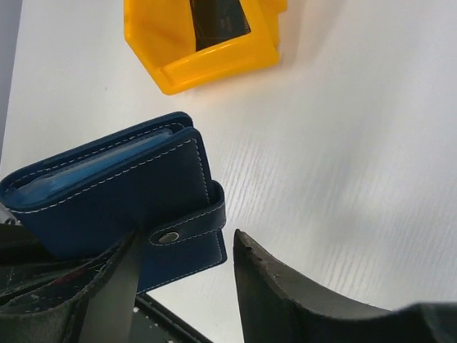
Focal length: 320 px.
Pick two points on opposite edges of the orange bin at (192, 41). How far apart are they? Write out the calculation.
Real span ≈ 12.8 cm
Edges: (129, 45), (277, 45)
Span in pixels = 277 − 129 = 148 px
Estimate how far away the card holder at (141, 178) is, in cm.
12.8
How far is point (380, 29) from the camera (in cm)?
22.8
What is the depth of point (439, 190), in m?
0.208
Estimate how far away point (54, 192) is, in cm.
11.1
